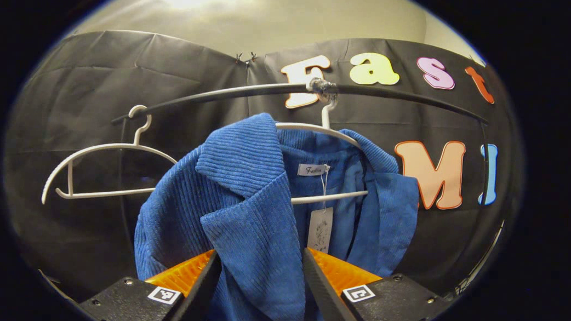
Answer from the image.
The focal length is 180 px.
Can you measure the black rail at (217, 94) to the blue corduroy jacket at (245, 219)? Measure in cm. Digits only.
20.2
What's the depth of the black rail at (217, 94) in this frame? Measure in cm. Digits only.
22.1
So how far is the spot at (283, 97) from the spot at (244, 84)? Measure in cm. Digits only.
33.3
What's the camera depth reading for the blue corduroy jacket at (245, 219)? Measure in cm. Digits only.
10.9
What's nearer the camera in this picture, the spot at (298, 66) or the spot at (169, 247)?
spot at (169, 247)
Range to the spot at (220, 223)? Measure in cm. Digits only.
10.5
